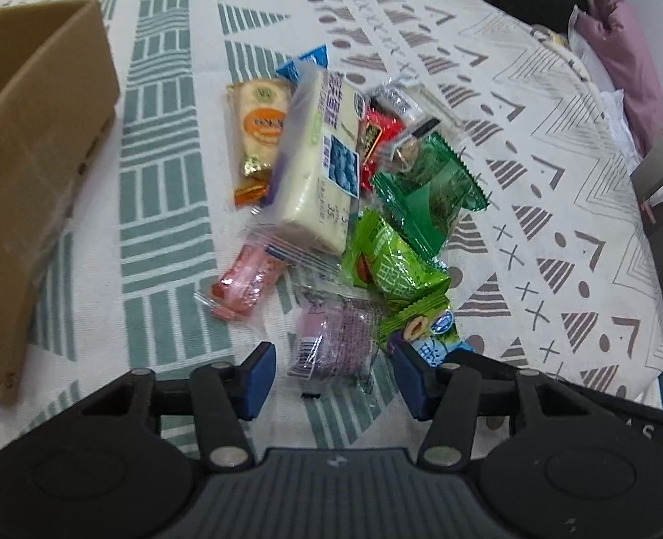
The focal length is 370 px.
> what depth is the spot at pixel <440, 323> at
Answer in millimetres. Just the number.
176
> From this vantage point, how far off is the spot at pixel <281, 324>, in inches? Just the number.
7.2
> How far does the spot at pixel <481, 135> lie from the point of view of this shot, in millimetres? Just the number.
286
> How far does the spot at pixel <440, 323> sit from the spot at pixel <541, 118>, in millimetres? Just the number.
298
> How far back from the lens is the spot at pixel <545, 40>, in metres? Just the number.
0.362
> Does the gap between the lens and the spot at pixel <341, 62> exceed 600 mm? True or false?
false
